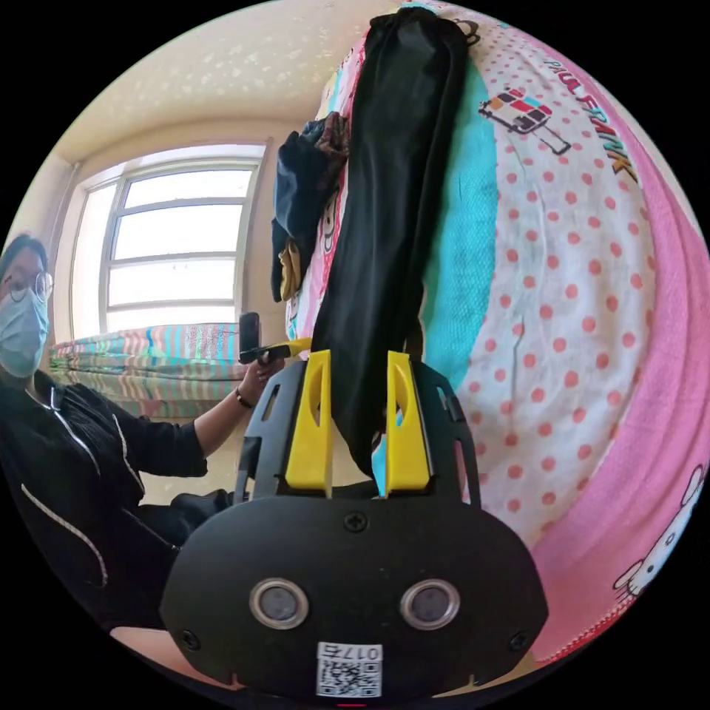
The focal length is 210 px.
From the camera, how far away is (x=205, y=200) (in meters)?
0.954

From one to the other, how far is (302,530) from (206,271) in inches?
64.66

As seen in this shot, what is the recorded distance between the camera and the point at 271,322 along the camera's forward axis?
1.255m

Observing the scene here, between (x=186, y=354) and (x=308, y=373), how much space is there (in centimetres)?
131.2

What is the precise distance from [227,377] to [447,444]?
125.0 cm

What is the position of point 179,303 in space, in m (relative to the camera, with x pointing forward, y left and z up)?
(1.108, 1.219, 0.404)

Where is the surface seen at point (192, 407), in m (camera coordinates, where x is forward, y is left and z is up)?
(1.059, 1.020, -0.295)

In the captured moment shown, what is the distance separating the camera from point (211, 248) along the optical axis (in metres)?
1.108

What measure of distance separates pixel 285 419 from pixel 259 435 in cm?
1.2

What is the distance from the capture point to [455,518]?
0.043 m

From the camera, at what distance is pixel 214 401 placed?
1.051 metres

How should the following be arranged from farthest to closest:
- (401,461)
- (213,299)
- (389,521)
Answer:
1. (213,299)
2. (401,461)
3. (389,521)

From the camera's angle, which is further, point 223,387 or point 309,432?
point 223,387

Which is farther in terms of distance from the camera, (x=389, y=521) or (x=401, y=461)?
(x=401, y=461)

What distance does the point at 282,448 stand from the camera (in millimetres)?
68

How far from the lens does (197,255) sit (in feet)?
3.495

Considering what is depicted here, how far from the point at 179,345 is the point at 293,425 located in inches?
53.18

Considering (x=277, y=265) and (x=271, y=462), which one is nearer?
(x=271, y=462)

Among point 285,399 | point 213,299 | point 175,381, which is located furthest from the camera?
point 213,299

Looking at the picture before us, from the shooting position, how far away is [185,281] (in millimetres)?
1095

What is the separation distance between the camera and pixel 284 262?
1.825 feet

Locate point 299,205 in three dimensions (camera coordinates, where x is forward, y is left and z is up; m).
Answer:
(0.384, 0.122, 0.353)

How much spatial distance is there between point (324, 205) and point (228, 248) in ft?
3.879
